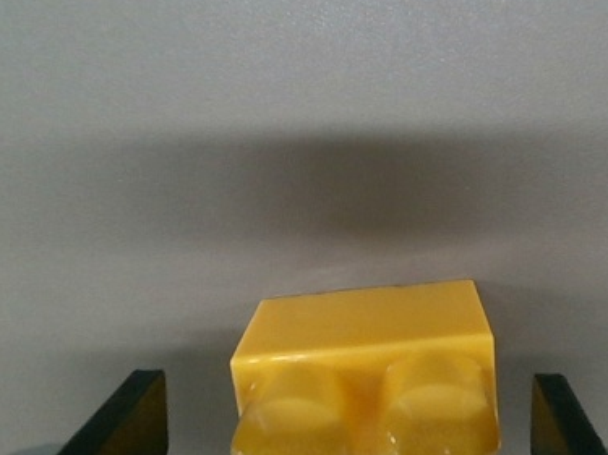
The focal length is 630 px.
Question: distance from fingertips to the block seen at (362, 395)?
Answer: 0.015m

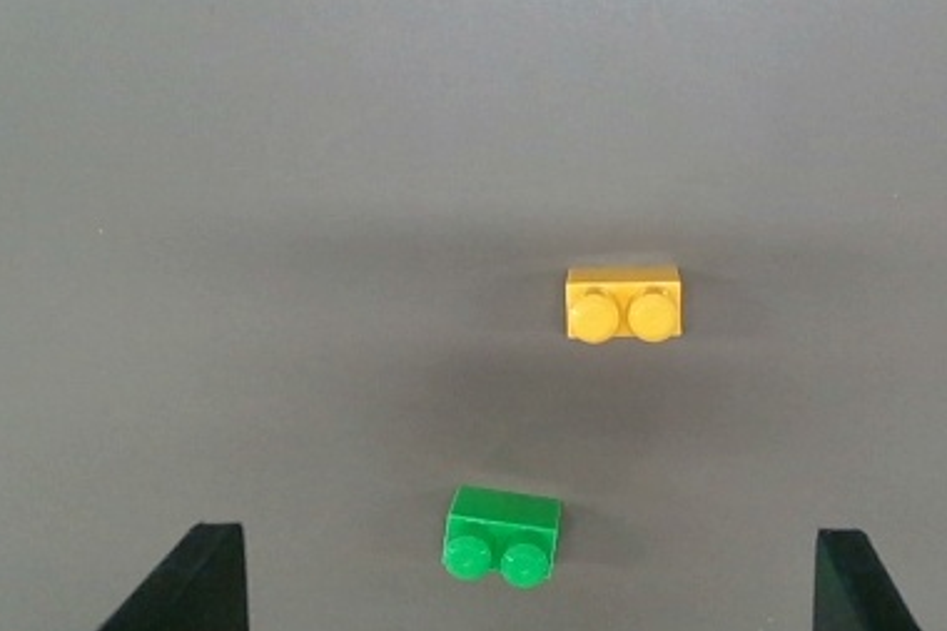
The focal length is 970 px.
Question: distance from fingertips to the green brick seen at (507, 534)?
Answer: 0.392m

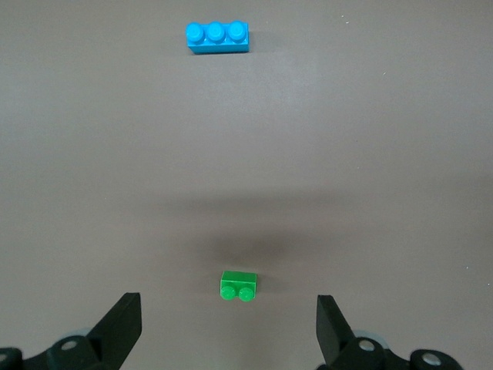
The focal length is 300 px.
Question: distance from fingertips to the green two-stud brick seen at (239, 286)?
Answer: 0.369m

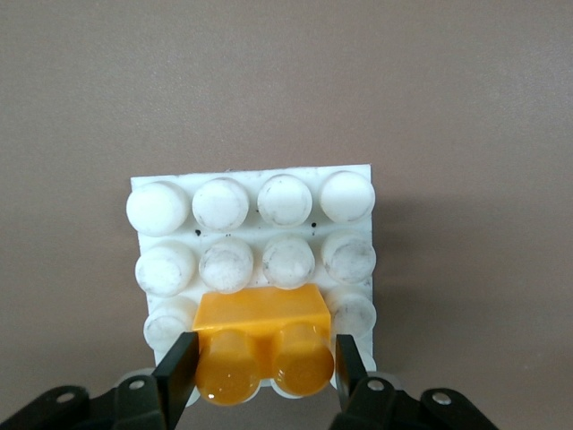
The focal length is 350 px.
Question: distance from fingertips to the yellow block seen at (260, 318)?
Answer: 0.018m

